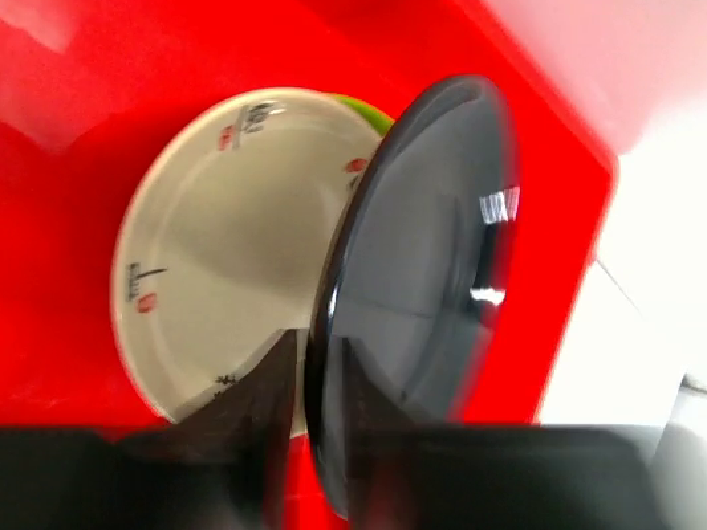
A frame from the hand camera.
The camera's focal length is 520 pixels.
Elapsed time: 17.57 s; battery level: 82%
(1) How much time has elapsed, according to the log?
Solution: The elapsed time is 17.57 s.
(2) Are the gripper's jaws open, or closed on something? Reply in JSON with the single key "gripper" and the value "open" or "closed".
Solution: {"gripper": "closed"}
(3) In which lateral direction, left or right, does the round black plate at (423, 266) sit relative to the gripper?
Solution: right
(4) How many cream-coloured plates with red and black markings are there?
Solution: Just one
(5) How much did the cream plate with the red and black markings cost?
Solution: The photo can't show what the plate cost, so I can't tell.
